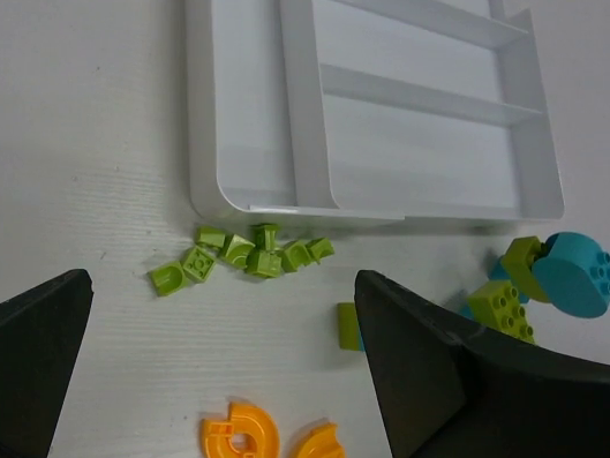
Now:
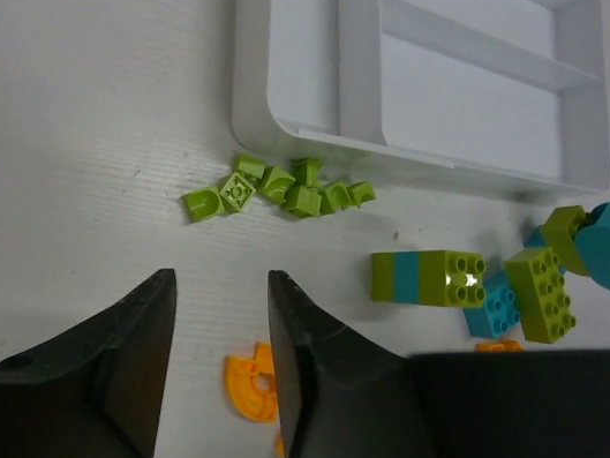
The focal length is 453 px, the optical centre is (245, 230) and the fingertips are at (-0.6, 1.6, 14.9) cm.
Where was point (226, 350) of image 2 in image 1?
[201, 413]
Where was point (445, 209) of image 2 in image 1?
[407, 252]
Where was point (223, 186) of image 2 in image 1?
[185, 260]
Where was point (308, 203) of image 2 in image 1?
[268, 266]
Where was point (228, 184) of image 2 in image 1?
[190, 257]
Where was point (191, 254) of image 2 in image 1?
[161, 326]
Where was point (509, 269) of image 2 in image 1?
[471, 304]
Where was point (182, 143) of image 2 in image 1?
[145, 222]
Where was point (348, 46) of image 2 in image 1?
[297, 112]
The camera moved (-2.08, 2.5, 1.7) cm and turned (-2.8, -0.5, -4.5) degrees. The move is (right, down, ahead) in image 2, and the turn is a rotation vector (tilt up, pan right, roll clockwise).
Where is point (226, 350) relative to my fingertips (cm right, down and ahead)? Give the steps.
Match in image 1: (201, 413)
Lens distortion: small
Without the rotation = (201, 413) rotated by (2.8, 0.5, 4.5) degrees = (193, 384)
Parallax in y = 384 - 350 = 34 px
Pixels from centre = 384 - 230 = 154 px
Depth = (focal length * move down - pixels from centre * move ahead) / parallax = (453 * 2.5 - 154 * 1.7) / 34 = (1132.5 - 261.8) / 34 = 870.7 / 34 = 25.6 cm
Right of the camera = (x - centre x) * depth / focal length = (226 - 245) * 25.6 / 453 = -1.1 cm
Down from the camera = (y - centre y) * depth / focal length = (350 - 230) * 25.6 / 453 = 6.8 cm
Offset = (right, down, depth) - fingertips = (-1.1, 6.8, 25.6) - (-0.6, 1.6, 14.9) = (-0.5, 5.2, 10.7) cm
Between the fingers? no
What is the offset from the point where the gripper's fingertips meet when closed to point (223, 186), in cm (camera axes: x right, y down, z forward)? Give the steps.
Match in image 1: (185, 260)
Lens distortion: small
Without the rotation = (185, 260) rotated by (2.8, 0.5, 4.5) degrees = (188, 233)
Parallax in y = 233 - 186 = 47 px
Pixels from centre = 233 - 230 = 3 px
Depth = (focal length * move down - pixels from centre * move ahead) / parallax = (453 * 2.5 - 3 * 1.7) / 47 = (1132.5 - 5.1) / 47 = 1127.4 / 47 = 24.0 cm
Right of the camera = (x - centre x) * depth / focal length = (223 - 245) * 24.0 / 453 = -1.2 cm
Down from the camera = (y - centre y) * depth / focal length = (186 - 230) * 24.0 / 453 = -2.3 cm
Offset = (right, down, depth) - fingertips = (-1.2, -2.3, 24.0) - (-0.6, 1.6, 14.9) = (-0.6, -3.9, 9.1) cm
Between the fingers? no
